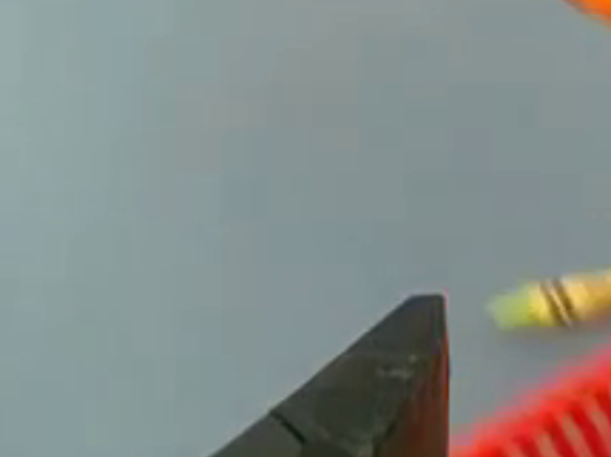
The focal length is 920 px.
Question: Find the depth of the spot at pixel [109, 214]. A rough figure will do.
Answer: 36 cm.

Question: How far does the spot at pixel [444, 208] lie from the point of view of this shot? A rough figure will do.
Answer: 30 cm.

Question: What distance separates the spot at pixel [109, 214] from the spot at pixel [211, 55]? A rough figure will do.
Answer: 7 cm.

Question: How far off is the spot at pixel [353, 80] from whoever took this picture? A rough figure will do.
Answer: 34 cm.

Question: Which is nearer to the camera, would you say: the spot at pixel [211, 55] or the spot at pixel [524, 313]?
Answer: The spot at pixel [524, 313].

